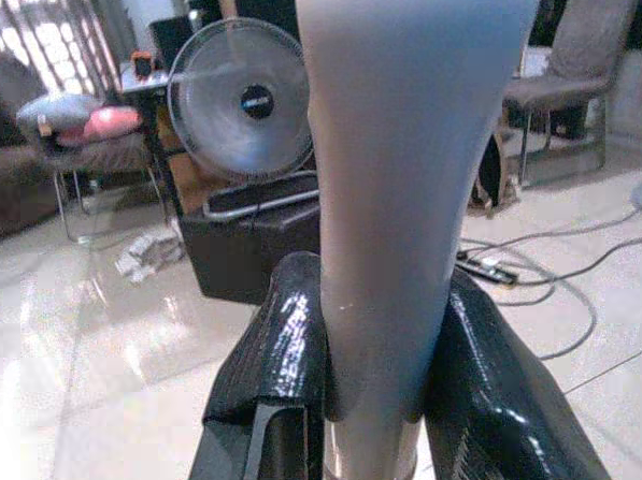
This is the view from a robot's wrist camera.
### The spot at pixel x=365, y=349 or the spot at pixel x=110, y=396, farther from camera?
That would be the spot at pixel x=110, y=396.

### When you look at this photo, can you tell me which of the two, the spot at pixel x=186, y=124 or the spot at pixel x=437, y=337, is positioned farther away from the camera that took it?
The farther one is the spot at pixel x=186, y=124.

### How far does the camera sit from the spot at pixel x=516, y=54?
7.1 centimeters.

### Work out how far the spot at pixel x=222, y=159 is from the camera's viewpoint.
109.0 centimeters, roughly.

